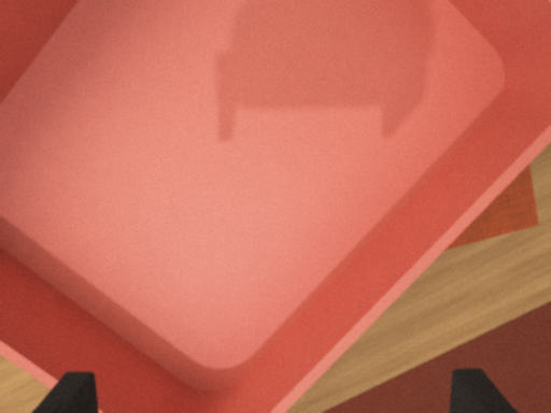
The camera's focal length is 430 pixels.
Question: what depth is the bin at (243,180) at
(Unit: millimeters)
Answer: About 264 mm

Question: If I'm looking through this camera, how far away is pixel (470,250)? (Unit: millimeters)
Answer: About 282 mm

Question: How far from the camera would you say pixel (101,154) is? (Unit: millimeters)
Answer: About 258 mm

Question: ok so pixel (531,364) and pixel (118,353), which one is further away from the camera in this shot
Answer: Pixel (531,364)

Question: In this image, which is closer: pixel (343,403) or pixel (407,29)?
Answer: Pixel (407,29)

